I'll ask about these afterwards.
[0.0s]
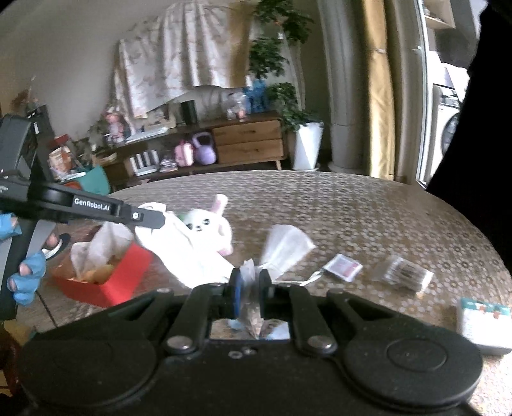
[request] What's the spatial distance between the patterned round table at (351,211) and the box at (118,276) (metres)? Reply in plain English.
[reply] approx 0.50 meters
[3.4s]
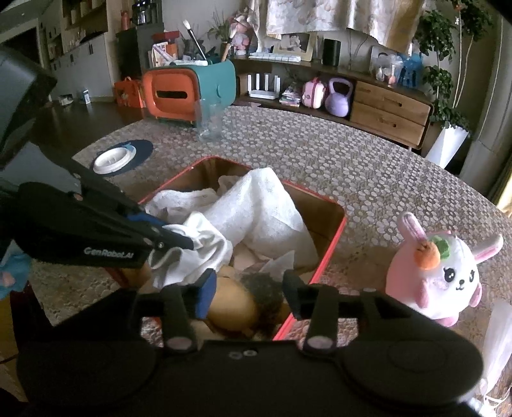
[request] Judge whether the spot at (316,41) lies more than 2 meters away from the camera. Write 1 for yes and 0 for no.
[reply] 0
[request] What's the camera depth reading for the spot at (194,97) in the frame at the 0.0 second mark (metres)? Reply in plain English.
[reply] The depth is 1.85 meters.
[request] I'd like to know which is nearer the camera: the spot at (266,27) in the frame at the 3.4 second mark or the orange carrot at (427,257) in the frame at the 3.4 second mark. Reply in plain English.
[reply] Going with the orange carrot at (427,257) in the frame at the 3.4 second mark.
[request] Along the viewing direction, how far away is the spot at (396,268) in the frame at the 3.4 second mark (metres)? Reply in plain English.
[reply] About 0.19 meters.
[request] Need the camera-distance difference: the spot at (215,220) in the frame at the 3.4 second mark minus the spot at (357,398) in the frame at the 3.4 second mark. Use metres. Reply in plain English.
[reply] Depth difference is 0.18 meters.
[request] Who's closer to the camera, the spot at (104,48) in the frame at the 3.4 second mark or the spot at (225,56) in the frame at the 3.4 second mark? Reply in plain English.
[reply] The spot at (225,56) in the frame at the 3.4 second mark, it seems.
